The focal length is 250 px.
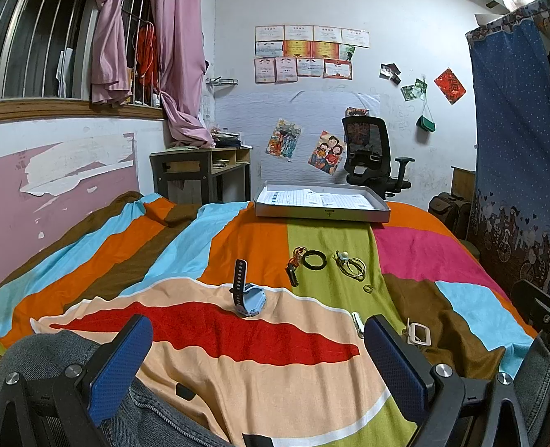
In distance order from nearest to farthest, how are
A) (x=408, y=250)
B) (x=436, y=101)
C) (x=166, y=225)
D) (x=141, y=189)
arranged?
(x=408, y=250)
(x=166, y=225)
(x=141, y=189)
(x=436, y=101)

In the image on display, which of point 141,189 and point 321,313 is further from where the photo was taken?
point 141,189

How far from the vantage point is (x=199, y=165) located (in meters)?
1.37

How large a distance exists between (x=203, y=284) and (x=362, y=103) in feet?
7.87

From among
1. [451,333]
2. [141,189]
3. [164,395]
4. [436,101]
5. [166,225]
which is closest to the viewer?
[164,395]

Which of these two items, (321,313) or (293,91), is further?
(293,91)

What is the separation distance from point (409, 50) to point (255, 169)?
2170 mm

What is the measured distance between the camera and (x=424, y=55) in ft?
6.30

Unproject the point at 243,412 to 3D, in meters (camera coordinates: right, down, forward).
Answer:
(-0.031, 0.203, 0.218)

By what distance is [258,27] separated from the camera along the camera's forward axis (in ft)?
6.78

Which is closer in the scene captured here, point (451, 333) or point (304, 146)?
point (451, 333)

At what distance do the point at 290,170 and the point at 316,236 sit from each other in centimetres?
200.1

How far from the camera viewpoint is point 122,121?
105.8 centimetres

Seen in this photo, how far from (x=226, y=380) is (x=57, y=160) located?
3.210 ft

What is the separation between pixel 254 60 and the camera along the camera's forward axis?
2193 millimetres

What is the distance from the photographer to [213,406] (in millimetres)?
218

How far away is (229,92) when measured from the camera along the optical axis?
2.32 m

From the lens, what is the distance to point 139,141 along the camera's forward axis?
123.5 cm

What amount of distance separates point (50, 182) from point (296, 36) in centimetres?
247.4

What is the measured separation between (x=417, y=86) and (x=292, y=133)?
4.776ft

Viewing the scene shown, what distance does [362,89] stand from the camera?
2.16 metres

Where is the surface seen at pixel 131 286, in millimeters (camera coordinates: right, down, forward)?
(-332, 142, 507)

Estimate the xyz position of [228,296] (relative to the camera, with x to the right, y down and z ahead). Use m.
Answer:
(-0.082, 0.129, 0.434)
